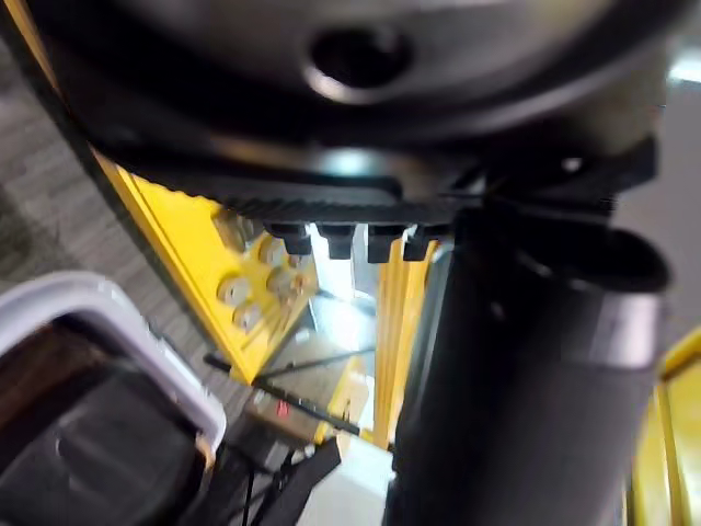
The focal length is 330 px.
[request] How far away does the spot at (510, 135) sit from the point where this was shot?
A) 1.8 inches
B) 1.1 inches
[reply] A) 1.8 inches
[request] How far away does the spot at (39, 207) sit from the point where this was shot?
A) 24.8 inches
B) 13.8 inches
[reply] A) 24.8 inches
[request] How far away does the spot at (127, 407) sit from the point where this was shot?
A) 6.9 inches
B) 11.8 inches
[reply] B) 11.8 inches
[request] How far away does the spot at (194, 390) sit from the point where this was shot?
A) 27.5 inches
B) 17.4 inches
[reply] B) 17.4 inches
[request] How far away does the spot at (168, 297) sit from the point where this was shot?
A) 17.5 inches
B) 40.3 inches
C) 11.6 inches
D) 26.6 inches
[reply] B) 40.3 inches
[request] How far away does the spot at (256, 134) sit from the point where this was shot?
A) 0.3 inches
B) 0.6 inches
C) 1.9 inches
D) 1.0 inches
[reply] C) 1.9 inches
